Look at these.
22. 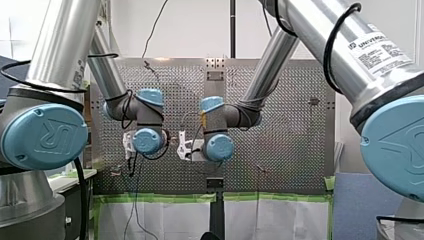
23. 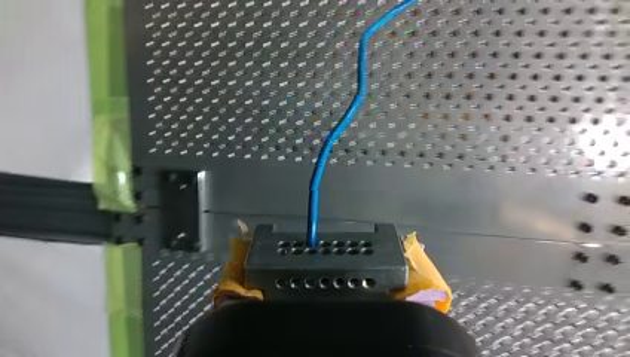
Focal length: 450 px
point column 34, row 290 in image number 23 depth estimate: 0.61 metres.
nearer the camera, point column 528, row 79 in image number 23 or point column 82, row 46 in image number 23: Point column 528, row 79 in image number 23.
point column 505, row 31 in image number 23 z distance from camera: 0.43 metres.
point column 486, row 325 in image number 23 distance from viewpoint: 0.49 metres.
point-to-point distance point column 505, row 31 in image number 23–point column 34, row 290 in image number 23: 0.66 metres.
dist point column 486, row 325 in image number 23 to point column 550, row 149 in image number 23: 0.20 metres.
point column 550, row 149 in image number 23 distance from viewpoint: 0.44 metres.
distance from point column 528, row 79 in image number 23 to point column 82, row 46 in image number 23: 0.49 metres.
